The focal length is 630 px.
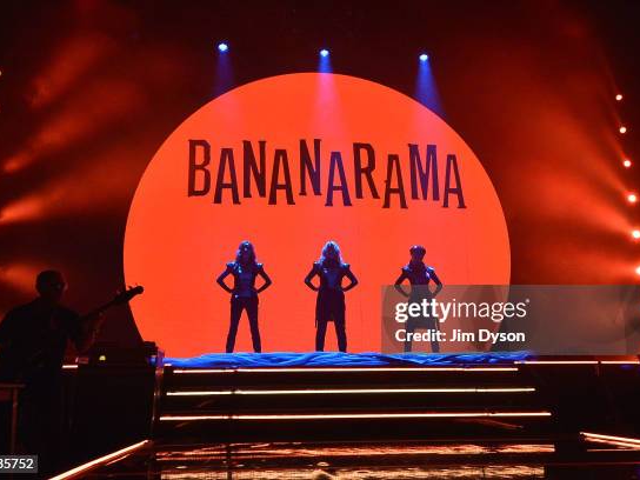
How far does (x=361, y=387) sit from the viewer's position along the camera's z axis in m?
5.32

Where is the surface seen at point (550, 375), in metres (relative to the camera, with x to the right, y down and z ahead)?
(2.13, 1.26, 5.87)

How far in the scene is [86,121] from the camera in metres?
8.18

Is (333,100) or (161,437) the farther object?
(333,100)

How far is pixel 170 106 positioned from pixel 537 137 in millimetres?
5139

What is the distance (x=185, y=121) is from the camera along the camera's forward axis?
8.35 m

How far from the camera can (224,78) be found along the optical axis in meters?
8.53

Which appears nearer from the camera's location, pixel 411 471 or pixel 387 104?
pixel 411 471

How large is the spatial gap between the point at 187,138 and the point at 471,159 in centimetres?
386

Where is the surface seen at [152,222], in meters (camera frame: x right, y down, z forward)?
(-2.12, -0.22, 7.99)

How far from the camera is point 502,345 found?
811 cm

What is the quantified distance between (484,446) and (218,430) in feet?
6.56

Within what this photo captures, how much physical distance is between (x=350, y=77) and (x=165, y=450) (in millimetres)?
5916

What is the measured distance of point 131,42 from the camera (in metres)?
8.41

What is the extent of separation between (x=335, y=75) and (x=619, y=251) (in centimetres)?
467

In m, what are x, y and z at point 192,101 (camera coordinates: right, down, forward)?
(-1.70, -1.85, 8.43)

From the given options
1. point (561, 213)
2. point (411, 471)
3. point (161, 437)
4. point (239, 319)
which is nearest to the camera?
point (411, 471)

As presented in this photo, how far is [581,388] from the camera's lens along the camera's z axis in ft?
19.3

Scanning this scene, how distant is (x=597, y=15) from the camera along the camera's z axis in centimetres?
923

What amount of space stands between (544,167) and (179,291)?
530 centimetres

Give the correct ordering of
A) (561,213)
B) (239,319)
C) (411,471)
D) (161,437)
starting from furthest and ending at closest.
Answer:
(561,213), (239,319), (161,437), (411,471)

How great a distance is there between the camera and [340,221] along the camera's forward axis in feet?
27.3

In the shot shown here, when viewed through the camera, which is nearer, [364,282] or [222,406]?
[222,406]
